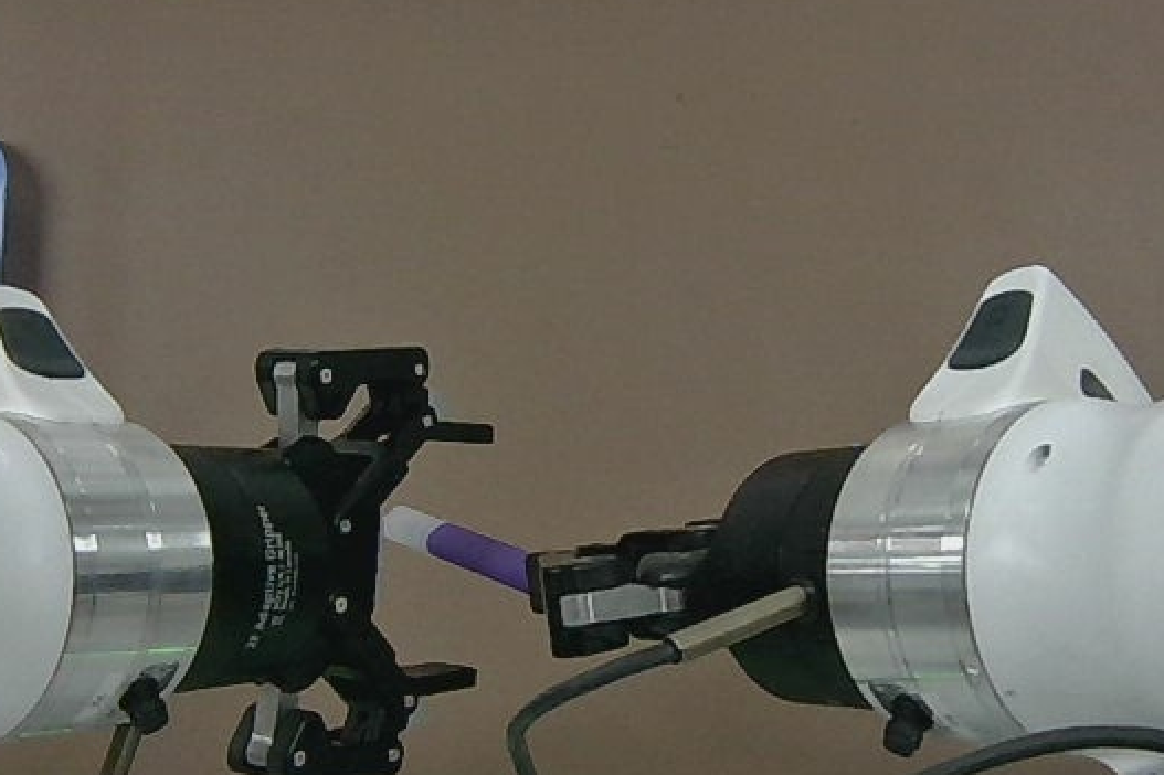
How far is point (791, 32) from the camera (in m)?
0.920
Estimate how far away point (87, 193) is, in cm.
89.3
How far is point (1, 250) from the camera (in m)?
0.867
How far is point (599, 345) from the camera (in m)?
0.887
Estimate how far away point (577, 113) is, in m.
0.902
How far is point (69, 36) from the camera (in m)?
0.899
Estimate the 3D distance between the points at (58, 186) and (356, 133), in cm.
17.6
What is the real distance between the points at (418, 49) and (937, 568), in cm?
64.3
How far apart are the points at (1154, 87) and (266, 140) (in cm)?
53.6
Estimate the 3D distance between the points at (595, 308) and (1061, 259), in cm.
27.7
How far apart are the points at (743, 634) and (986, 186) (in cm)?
53.2
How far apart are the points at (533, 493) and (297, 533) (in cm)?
40.5
